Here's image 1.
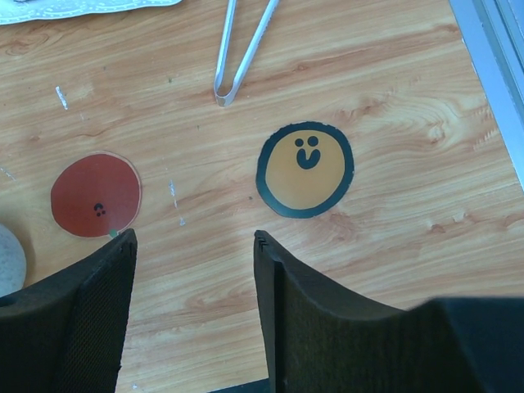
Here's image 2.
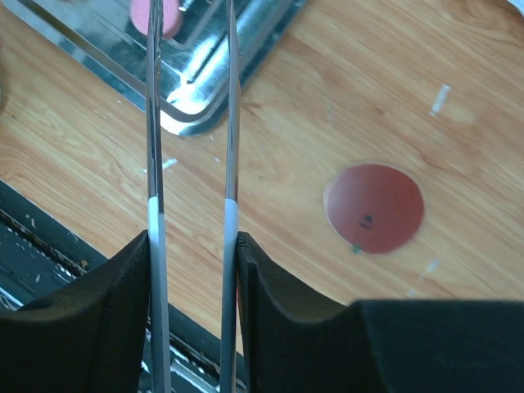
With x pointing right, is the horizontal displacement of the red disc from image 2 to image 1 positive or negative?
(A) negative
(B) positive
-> (A) negative
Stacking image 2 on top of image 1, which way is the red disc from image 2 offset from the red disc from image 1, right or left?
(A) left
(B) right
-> (B) right
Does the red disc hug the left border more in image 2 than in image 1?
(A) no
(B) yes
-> (A) no
